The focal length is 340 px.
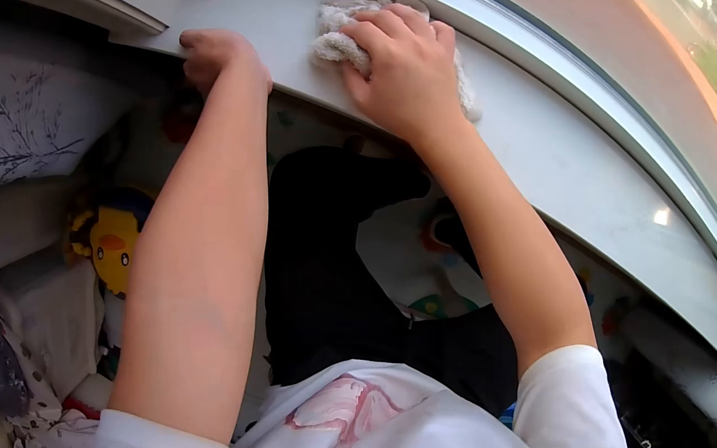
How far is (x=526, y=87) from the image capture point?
330 millimetres

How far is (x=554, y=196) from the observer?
1.173 ft

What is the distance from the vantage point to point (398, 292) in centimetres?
104.5

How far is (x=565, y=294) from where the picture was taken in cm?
25.6

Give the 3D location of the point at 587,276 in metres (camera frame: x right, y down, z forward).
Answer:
(0.848, 0.173, 1.047)

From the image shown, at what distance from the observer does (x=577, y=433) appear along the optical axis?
0.178 m

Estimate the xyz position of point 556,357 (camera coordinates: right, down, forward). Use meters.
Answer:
(0.165, 0.106, 0.233)

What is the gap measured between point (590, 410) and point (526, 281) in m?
0.125

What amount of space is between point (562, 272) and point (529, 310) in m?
0.045

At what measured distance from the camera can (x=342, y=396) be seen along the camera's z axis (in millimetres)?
288

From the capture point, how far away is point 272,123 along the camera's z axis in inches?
34.77

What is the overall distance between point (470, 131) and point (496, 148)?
8.3cm

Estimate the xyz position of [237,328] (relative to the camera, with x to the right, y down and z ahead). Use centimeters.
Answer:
(-7.1, 6.0, 18.5)

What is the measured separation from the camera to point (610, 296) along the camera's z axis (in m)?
1.026

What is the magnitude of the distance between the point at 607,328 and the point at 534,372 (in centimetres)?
117.1

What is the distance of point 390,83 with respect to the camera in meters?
0.257
